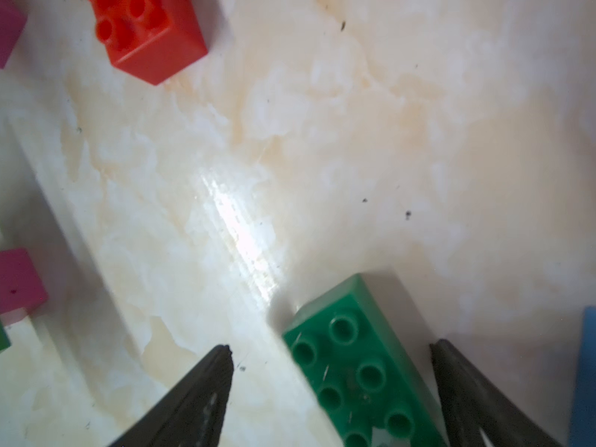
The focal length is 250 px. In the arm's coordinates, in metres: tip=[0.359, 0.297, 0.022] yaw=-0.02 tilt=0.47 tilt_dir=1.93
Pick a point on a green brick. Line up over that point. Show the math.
Green brick: pixel (354, 371)
Where the gripper would land: (335, 361)
Error right in the picture ≈ 0.008 m
Error up in the picture ≈ 0.002 m
Picture right, in the arm's axes = (cos(yaw), sin(yaw)) = (cos(-0.02), sin(-0.02)) = (1.000, -0.020)
Picture up, in the arm's axes = (-sin(yaw), cos(yaw)) = (0.020, 1.000)
Move = error right * picture right + error up * picture up = 0.008 * (1.000, -0.020) + 0.002 * (0.020, 1.000) = (0.008, 0.002) m
Target = tip + move = (0.359, 0.297) + (0.008, 0.002) = (0.367, 0.299) m
Distance to move = sqrt(0.008^2 + 0.002^2) = 0.008 m
Lined up before the move (within 0.02 m)? 0.008 < 0.02, so yes
